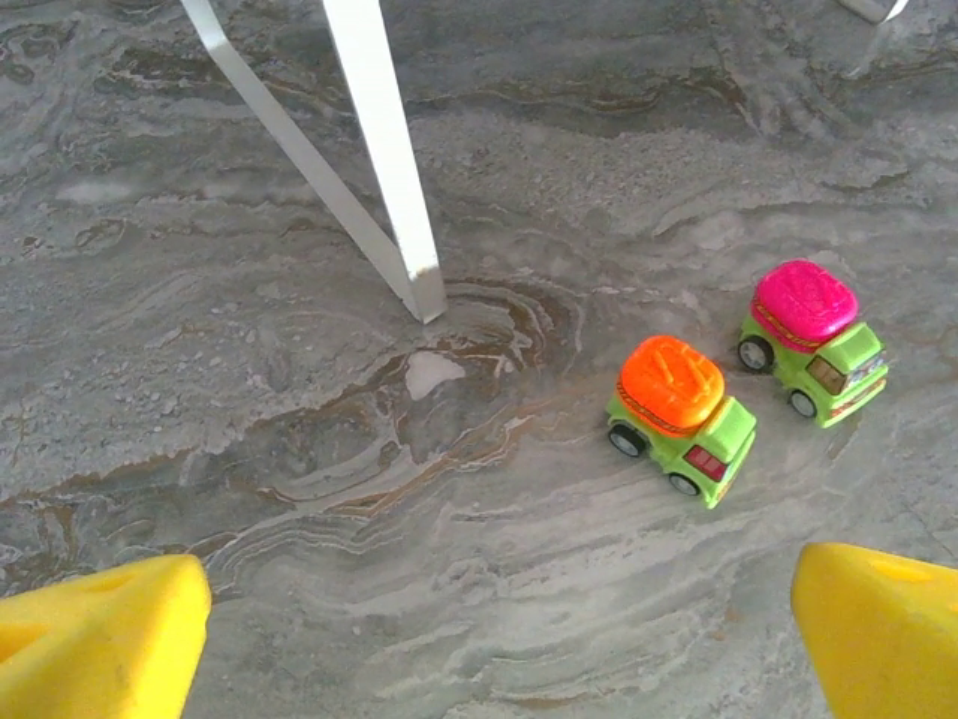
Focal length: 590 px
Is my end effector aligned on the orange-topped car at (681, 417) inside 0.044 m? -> no
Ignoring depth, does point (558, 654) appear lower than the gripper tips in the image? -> Yes.
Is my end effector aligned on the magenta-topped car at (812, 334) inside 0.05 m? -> no
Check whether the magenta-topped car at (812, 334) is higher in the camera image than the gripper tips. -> Yes.
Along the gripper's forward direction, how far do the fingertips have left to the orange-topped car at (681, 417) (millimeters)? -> Still 81 mm.
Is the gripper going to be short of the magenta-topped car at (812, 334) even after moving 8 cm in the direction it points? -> yes
